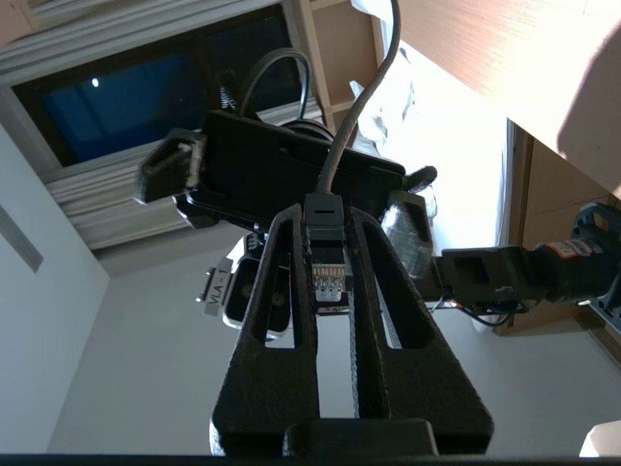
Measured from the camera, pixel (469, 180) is 1.66 m away.
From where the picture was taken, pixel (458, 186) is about 1.78 m away.
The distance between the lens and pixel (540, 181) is 1.42 m.
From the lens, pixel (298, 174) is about 0.23 m away.
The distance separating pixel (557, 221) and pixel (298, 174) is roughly 1.56 m.
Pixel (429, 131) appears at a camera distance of 1.95 m.
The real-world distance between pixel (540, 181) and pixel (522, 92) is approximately 0.93 m.
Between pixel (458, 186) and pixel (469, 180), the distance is 0.12 m.
